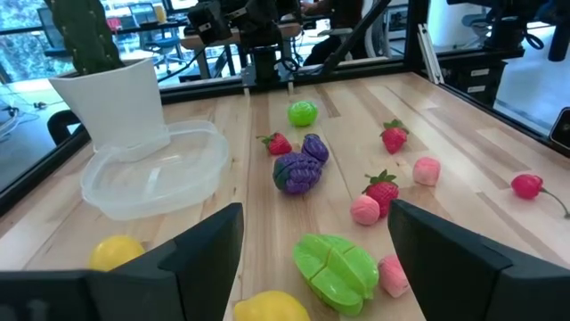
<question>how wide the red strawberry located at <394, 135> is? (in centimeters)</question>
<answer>3.7 cm.</answer>
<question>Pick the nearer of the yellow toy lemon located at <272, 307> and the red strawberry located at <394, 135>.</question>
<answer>The yellow toy lemon.</answer>
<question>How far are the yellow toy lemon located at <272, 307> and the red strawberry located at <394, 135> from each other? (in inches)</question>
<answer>11.9 in.</answer>
